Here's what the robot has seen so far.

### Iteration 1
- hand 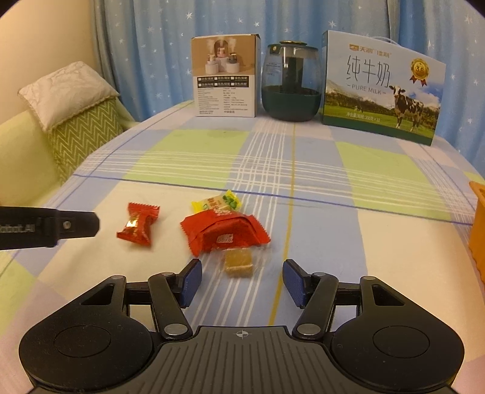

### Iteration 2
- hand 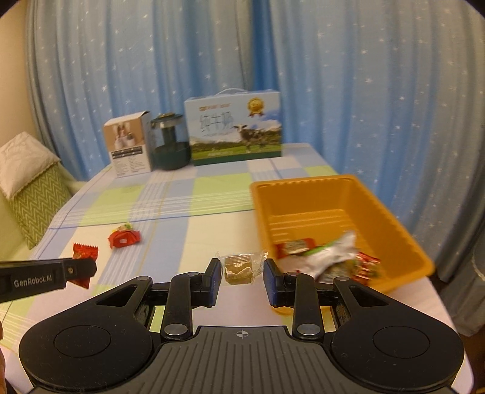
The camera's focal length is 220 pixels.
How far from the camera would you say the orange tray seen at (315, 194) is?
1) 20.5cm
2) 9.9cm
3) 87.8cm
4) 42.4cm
4

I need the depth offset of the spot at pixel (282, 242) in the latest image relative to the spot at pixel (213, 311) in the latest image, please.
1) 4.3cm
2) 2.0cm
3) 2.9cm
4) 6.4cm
4

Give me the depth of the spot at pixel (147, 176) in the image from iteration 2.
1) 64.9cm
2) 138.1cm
1

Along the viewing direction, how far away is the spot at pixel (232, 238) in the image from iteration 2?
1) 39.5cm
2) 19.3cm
1

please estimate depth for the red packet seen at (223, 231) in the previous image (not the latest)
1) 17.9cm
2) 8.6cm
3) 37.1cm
1

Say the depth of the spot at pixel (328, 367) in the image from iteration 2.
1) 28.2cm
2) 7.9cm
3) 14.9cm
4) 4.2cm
4

